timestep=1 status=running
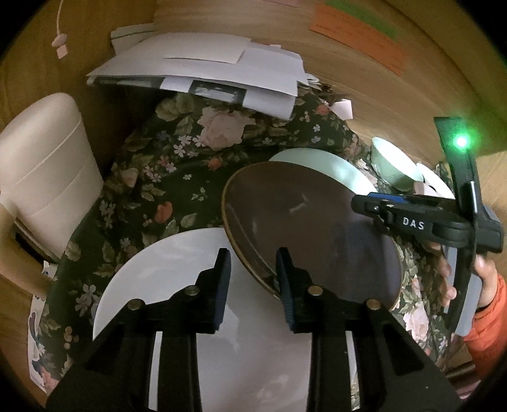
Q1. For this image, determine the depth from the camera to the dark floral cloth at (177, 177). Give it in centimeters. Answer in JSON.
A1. {"estimate_cm": 21.1}

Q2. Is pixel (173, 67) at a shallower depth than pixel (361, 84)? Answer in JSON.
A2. {"estimate": true}

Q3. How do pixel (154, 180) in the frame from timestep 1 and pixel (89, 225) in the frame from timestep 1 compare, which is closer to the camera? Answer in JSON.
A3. {"estimate": "pixel (89, 225) in the frame from timestep 1"}

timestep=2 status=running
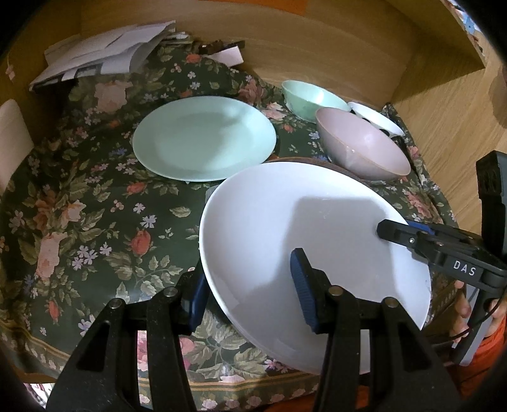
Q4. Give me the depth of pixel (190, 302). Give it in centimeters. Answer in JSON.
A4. {"estimate_cm": 7.2}

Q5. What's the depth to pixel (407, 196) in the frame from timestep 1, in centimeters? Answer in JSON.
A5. {"estimate_cm": 17.9}

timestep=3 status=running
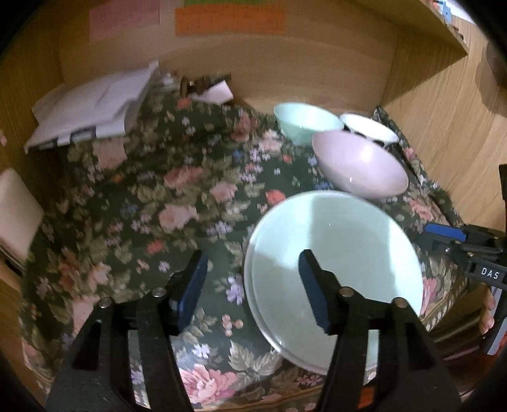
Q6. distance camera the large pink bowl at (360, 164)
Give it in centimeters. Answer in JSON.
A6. {"estimate_cm": 29.6}

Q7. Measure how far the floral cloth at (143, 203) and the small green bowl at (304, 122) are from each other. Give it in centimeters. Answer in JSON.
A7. {"estimate_cm": 36.3}

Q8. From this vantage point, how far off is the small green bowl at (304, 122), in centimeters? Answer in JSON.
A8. {"estimate_cm": 40.2}

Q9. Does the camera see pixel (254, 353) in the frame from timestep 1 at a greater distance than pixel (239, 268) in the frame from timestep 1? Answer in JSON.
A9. {"estimate": false}

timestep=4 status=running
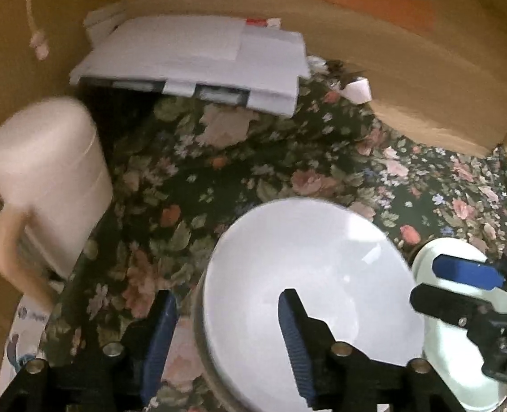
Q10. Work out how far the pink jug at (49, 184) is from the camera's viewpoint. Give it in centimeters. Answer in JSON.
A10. {"estimate_cm": 12.5}

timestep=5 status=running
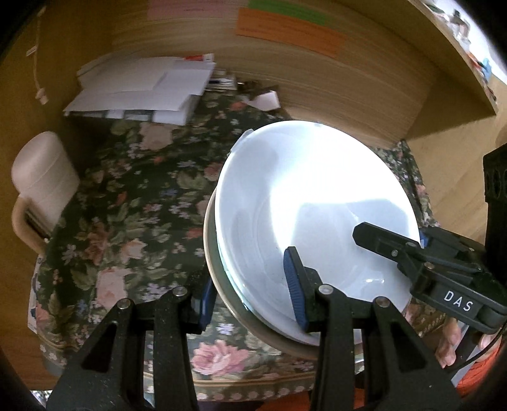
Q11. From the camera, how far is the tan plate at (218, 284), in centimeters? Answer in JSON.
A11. {"estimate_cm": 8.6}

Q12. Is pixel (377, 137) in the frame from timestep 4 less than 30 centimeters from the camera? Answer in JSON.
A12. {"estimate": false}

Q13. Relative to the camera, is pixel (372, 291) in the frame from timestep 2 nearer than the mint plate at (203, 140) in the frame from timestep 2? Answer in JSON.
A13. {"estimate": true}

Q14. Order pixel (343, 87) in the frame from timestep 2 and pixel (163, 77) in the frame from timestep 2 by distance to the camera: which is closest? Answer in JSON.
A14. {"estimate": "pixel (163, 77) in the frame from timestep 2"}

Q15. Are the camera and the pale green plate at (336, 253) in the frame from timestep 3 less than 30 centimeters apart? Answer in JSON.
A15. {"estimate": true}

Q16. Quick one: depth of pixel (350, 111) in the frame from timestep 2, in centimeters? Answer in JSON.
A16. {"estimate_cm": 30.8}

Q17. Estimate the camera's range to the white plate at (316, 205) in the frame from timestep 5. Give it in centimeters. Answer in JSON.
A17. {"estimate_cm": 14.9}

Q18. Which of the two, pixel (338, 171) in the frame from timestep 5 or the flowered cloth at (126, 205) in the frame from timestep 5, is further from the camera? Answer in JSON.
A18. {"estimate": "flowered cloth at (126, 205) in the frame from timestep 5"}

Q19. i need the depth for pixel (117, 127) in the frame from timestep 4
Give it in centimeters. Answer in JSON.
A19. {"estimate_cm": 26.6}

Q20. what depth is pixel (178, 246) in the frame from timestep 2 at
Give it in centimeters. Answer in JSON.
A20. {"estimate_cm": 14.5}

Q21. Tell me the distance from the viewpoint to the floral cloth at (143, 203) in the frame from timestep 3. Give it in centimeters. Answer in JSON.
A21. {"estimate_cm": 22.9}

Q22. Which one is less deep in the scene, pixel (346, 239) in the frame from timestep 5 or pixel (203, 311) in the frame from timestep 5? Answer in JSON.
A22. {"estimate": "pixel (203, 311) in the frame from timestep 5"}

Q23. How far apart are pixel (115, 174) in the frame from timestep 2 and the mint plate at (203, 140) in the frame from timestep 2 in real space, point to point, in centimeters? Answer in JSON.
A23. {"estimate_cm": 11.8}

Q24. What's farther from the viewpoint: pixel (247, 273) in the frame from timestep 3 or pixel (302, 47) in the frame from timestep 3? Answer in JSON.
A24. {"estimate": "pixel (302, 47) in the frame from timestep 3"}

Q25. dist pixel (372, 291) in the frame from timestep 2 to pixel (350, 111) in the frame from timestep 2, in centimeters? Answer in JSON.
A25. {"estimate_cm": 32.2}

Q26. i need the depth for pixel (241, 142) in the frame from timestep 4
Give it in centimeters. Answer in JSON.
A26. {"estimate_cm": 30.1}

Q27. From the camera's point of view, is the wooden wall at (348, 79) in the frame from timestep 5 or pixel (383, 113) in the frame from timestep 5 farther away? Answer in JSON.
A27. {"estimate": "pixel (383, 113) in the frame from timestep 5"}

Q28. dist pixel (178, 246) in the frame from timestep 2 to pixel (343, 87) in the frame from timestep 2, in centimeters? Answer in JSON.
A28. {"estimate_cm": 48.4}

